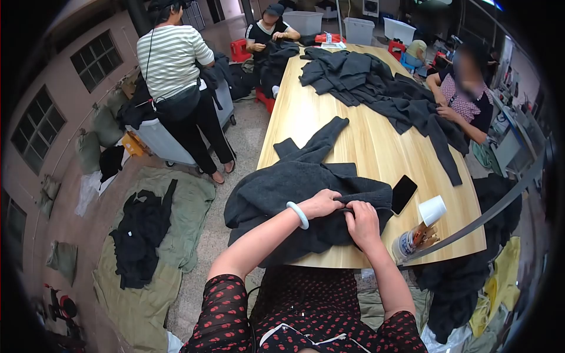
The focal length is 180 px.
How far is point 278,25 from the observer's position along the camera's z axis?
1.229m

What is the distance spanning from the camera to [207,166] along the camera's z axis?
1.356 metres

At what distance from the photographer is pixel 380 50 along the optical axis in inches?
46.28

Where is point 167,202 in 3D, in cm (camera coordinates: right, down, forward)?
(-102.6, 19.7, 141.7)

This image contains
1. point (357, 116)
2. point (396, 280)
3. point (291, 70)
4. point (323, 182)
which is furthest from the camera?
point (291, 70)

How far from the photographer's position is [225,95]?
154.9 centimetres

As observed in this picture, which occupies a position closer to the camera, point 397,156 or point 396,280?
point 396,280

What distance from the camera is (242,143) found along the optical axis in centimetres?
172.2

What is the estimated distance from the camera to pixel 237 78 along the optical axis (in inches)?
78.10

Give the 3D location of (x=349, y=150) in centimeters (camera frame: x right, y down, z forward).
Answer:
(26.1, -11.7, 65.6)

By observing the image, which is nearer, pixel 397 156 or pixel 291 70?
pixel 397 156

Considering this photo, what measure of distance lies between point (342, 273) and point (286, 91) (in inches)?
36.21

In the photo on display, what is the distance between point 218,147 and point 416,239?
1.304 m

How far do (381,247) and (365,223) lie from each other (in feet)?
0.224

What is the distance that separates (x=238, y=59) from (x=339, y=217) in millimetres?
3496

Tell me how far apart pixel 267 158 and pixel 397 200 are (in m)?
0.490

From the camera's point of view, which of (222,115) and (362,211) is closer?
(362,211)

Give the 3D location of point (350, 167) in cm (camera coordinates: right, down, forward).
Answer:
(23.2, -4.4, 57.4)

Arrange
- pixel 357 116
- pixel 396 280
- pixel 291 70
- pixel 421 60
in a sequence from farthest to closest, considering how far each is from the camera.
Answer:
pixel 421 60 > pixel 291 70 > pixel 357 116 > pixel 396 280

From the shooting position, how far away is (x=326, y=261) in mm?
463

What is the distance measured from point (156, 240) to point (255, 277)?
0.858m

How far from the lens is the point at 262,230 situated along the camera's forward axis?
0.333 metres

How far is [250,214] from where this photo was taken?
21.15 inches
